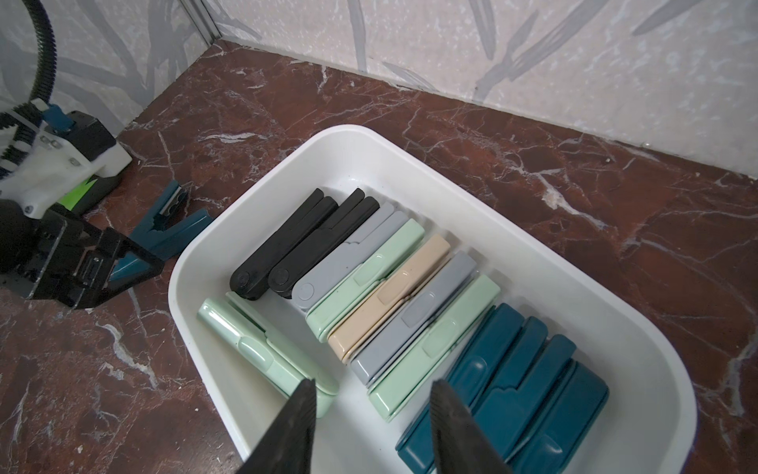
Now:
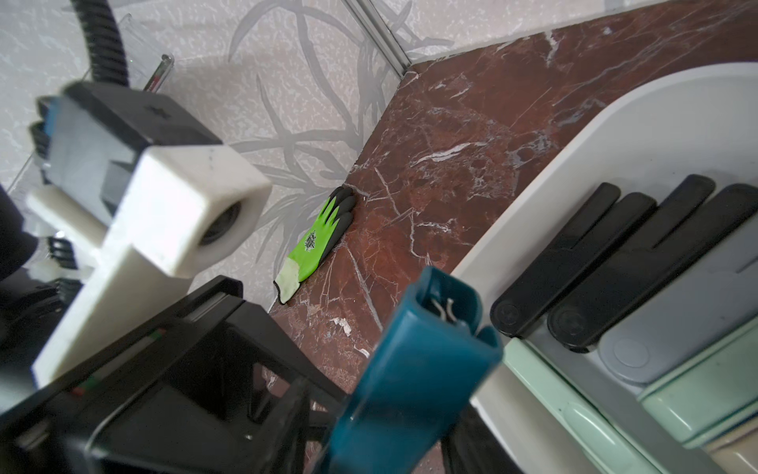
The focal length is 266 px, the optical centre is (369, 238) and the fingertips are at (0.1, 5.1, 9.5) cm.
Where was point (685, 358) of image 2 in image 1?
[327, 291]
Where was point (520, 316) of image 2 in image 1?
[250, 278]
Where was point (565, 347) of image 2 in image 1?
[278, 295]
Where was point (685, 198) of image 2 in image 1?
[349, 202]
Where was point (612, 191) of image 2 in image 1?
[319, 194]
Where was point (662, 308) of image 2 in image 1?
[325, 264]
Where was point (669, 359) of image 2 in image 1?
[321, 292]
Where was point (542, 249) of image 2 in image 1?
[275, 230]
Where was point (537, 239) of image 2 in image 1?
[272, 220]
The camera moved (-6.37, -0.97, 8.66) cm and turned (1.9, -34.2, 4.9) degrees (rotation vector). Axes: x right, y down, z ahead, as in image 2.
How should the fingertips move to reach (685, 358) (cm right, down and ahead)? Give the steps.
In image 1: (327, 291)
Lens distortion: small
With the camera's turn undone = (327, 291) rotated by (-1.9, 34.2, -4.9) degrees = (500, 302)
Disparity in x = 500 - 685 = -185 px
Pixels from centre = 500 - 369 = 131 px
Depth = (focal length * move right - pixels from centre * move ahead) / disparity = (266 * (-6.37) - 131 * 8.66) / (-185) = (-1694.42 - 1134.46) / (-185) = -2828.88 / (-185) = 15.3 cm
Right of the camera ≈ 18.2 cm
Down from the camera ≈ 6.4 cm
From the fingertips = (right, down, depth) - fingertips = (18.2, 6.4, 15.3) - (0.1, 5.1, 9.5) = (18.1, 1.3, 5.8) cm
Between the fingers? no
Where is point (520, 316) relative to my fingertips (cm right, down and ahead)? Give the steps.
In image 1: (250, 278)
Lens distortion: small
With the camera's turn undone = (250, 278) rotated by (-1.9, 34.2, -4.9) degrees = (420, 287)
Disparity in x = 420 - 520 = -100 px
Pixels from centre = 420 - 369 = 51 px
Depth = (focal length * move right - pixels from centre * move ahead) / disparity = (266 * (-6.37) - 51 * 8.66) / (-100) = (-1694.42 - 441.66) / (-100) = -2136.08 / (-100) = 21.4 cm
Right of the camera ≈ 12.2 cm
Down from the camera ≈ 5.8 cm
From the fingertips = (right, down, depth) - fingertips = (12.2, 5.8, 21.4) - (0.1, 5.1, 9.5) = (12.1, 0.7, 11.9) cm
Between the fingers? no
